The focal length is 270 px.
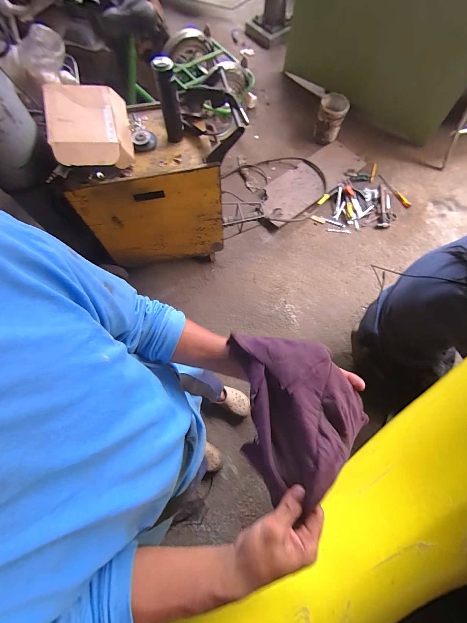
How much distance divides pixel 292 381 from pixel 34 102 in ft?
4.731

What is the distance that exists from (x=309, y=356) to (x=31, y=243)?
0.312m

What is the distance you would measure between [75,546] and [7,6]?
1.773 metres

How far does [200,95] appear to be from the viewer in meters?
1.073

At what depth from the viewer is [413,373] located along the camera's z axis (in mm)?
1085

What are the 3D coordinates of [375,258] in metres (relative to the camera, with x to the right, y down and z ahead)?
(0.878, -0.332, 1.644)

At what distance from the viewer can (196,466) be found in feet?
1.586

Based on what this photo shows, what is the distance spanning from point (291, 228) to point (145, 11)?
132.8cm

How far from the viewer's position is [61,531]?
20.0 cm

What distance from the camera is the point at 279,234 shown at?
5.639 feet

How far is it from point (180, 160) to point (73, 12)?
4.995ft

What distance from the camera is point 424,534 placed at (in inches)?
15.25

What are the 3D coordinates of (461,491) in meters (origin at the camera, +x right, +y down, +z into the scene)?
(0.329, 0.260, 0.380)

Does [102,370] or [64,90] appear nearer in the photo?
[102,370]

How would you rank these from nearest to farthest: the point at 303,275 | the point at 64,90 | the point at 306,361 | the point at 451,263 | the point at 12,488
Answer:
the point at 12,488
the point at 306,361
the point at 451,263
the point at 64,90
the point at 303,275

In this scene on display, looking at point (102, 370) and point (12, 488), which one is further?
point (102, 370)

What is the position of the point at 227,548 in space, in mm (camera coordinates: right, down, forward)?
(-7, 277, 309)

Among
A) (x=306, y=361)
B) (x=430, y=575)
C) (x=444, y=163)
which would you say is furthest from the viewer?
(x=444, y=163)

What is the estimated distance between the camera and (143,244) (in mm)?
1324

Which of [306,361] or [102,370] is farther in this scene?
[306,361]

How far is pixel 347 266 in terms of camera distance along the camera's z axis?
5.347ft

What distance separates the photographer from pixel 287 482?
309mm

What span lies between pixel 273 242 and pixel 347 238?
1.560 ft
